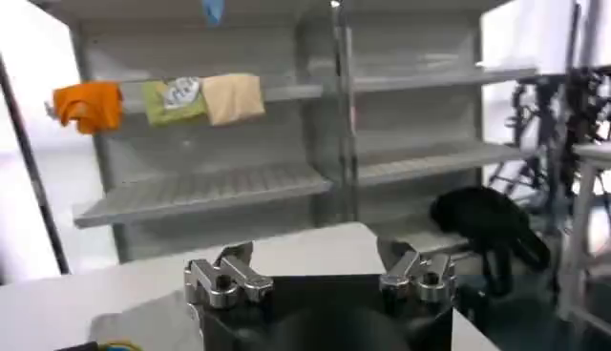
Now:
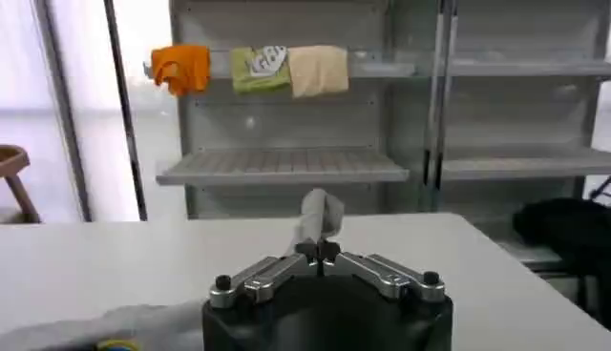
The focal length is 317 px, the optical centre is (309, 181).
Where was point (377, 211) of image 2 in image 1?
[311, 221]
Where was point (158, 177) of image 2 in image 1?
[76, 220]
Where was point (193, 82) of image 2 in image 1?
[104, 120]
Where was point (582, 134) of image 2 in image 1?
[475, 129]
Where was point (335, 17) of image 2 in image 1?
[247, 42]
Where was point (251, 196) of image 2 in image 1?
[185, 224]
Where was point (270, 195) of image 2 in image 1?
[204, 220]
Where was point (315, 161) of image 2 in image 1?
[243, 183]
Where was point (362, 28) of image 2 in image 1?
[274, 51]
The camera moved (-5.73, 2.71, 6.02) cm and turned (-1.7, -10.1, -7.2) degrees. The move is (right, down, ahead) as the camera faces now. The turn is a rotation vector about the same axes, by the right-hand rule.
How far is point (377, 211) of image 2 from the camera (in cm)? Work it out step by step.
In image 1: (311, 221)
Lens distortion: small
Without the rotation = (311, 221) rotated by (1.7, 10.1, 7.2) degrees = (363, 215)
Parallax in x = 363 - 377 = -14 px
Pixels from centre = 363 - 309 = 54 px
Depth = (focal length × move right - pixels from centre × move ahead) / parallax = (317 × (-5.73) - 54 × 6.02) / (-14) = (-1816.41 - 325.08) / (-14) = -2141.49 / (-14) = 153.0 cm
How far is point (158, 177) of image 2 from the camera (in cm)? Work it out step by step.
In image 1: (76, 220)
Lens distortion: small
Without the rotation = (76, 220) rotated by (1.7, 10.1, 7.2) degrees = (151, 184)
Parallax in x = 151 - 158 = -7 px, too small to triangulate
Depth by eye ≈ 109.3 cm
